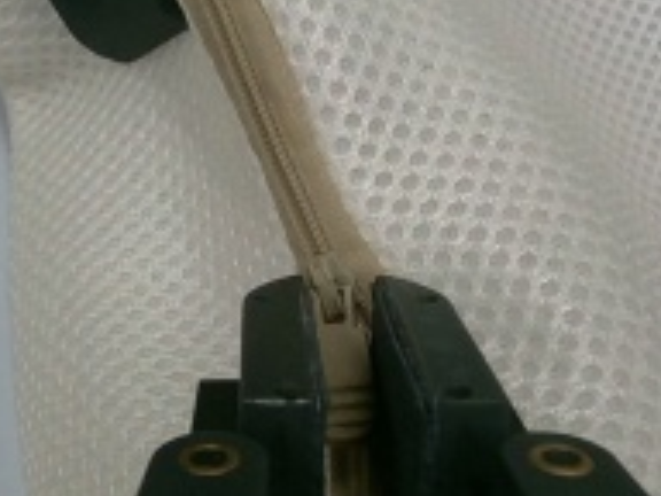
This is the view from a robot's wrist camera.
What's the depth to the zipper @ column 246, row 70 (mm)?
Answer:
101mm
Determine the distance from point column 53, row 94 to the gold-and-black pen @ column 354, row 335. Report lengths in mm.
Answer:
I can't answer that: there isn't a gold-and-black pen in the photo.
